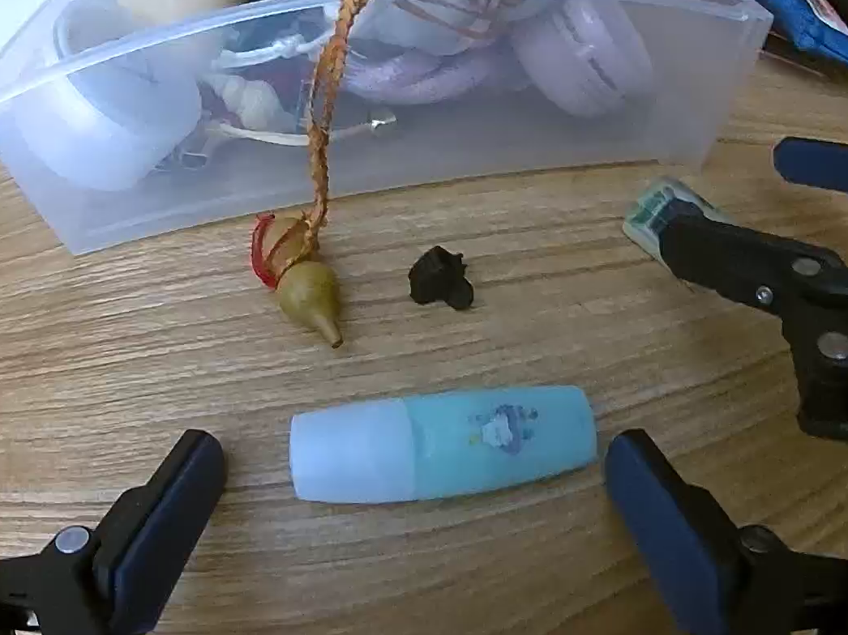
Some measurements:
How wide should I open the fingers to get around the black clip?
1.8 centimeters
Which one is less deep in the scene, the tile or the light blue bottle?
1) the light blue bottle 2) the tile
1
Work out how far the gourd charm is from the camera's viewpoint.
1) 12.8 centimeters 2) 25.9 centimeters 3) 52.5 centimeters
1
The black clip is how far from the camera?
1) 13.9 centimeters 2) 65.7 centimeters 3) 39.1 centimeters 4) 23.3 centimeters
1
